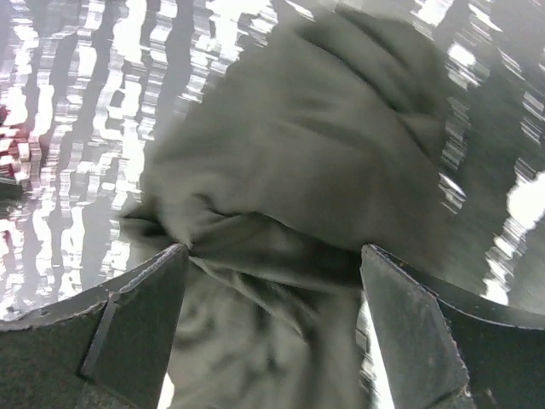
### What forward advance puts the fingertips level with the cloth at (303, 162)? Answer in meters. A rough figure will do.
0.04 meters

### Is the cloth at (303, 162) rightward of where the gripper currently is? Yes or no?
yes

